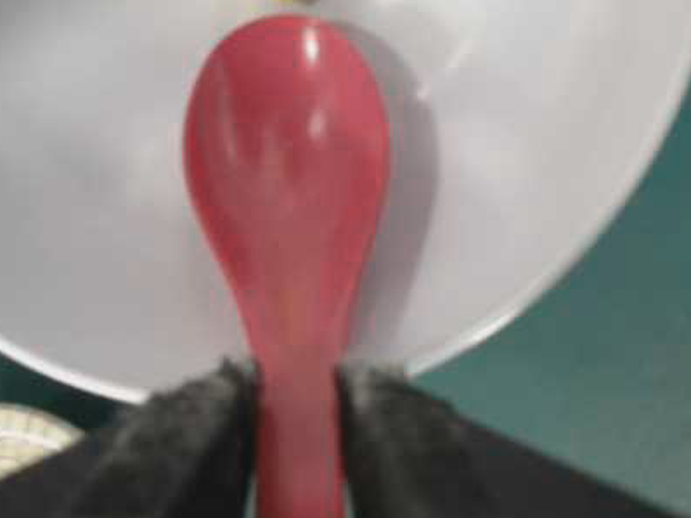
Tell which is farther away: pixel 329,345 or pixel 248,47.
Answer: pixel 248,47
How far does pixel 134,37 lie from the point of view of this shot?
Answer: 218 mm
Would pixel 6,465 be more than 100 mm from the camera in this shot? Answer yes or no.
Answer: yes
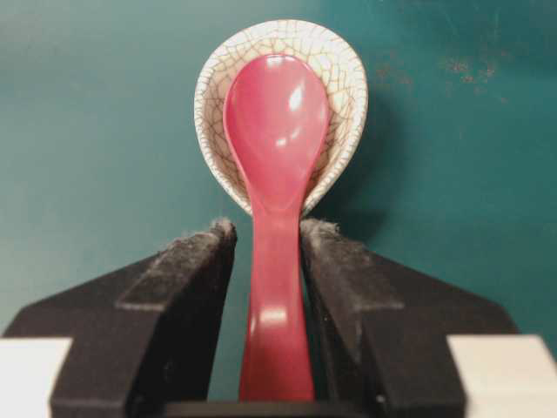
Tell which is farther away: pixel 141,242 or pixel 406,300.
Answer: pixel 141,242
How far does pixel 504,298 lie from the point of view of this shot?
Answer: 189 mm
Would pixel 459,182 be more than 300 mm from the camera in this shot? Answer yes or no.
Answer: no
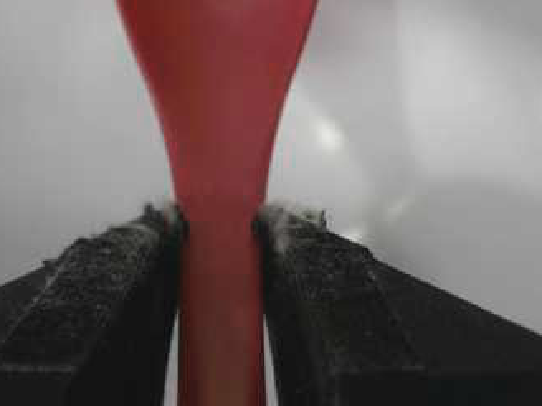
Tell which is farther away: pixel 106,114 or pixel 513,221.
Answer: pixel 106,114
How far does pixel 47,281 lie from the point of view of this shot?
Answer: 113 mm
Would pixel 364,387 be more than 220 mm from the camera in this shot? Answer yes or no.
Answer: no
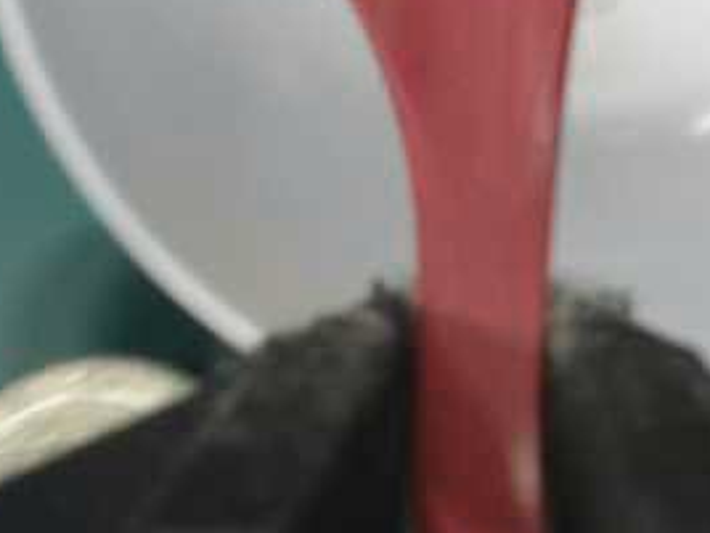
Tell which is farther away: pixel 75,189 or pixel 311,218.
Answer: pixel 75,189
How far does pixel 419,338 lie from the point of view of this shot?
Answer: 133 mm
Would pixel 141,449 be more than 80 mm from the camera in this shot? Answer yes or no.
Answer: yes
